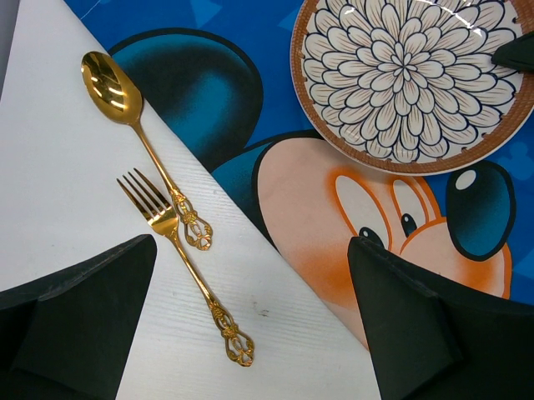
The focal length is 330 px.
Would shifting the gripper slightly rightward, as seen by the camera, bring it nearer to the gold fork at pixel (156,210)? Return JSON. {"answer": "no"}
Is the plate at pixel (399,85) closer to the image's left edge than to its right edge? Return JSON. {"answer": "no"}
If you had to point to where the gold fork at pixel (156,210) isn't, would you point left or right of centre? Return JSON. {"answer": "right"}
